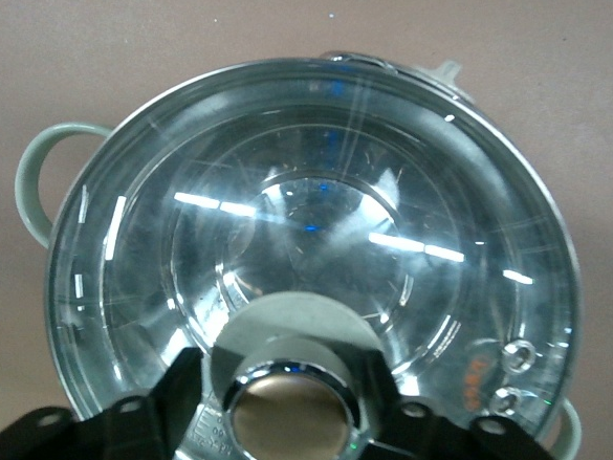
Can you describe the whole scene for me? A round pot with a clear, see-through lid sits on a plain brownish surface, with pale green handles at its sides. The lid has a shiny metal-rimmed knob on a pale base, and bright light reflections streak across it. Black gripper fingers reach in from the bottom edge on either side of the knob.
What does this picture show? It shows a close view from above of a clear-lidded pot with pale green handles, with black gripper fingers near the lid's knob.
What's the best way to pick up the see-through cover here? Grip the knob and lift straight up.
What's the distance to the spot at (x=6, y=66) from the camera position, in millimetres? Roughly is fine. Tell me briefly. Somewhere near 301 millimetres.
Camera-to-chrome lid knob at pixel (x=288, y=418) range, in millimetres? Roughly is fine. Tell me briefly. It's about 130 millimetres away.
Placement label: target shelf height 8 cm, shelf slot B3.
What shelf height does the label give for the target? The label gives a target shelf height of 8 cm.
